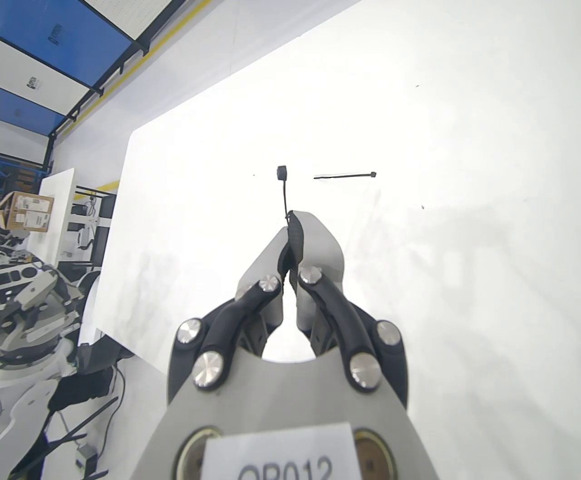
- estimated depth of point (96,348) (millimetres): 1405
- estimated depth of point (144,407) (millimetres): 1618
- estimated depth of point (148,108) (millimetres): 2066
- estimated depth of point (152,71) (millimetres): 2093
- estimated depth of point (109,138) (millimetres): 2521
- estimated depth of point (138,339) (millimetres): 436
